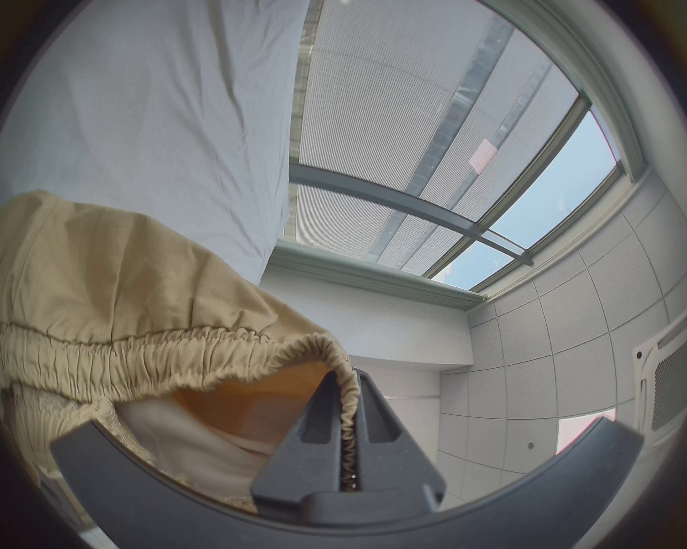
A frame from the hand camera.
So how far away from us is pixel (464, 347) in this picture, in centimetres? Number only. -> 214
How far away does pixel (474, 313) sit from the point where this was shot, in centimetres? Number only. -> 228
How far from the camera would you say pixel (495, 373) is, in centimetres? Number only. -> 167
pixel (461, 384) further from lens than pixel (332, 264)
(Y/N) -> Y.
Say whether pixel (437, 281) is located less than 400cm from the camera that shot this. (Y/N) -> Y.
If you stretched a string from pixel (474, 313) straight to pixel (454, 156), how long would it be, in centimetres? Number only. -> 218
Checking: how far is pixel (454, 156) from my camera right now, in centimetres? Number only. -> 100
